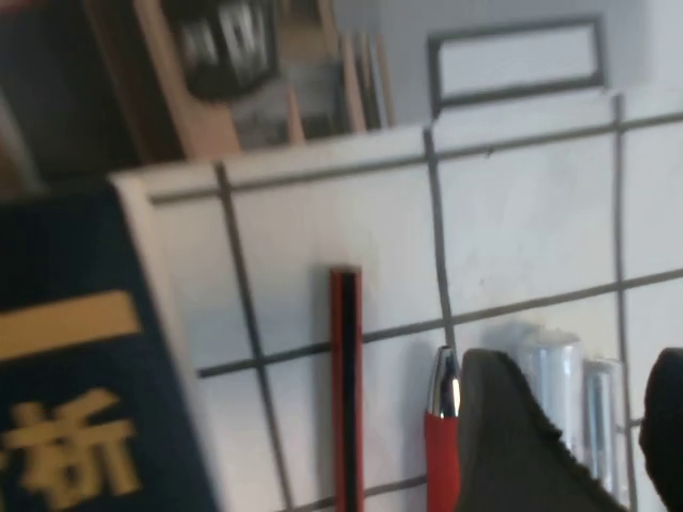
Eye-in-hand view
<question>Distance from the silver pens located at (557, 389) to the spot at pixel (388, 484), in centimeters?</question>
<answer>About 4.8 centimetres apart.</answer>
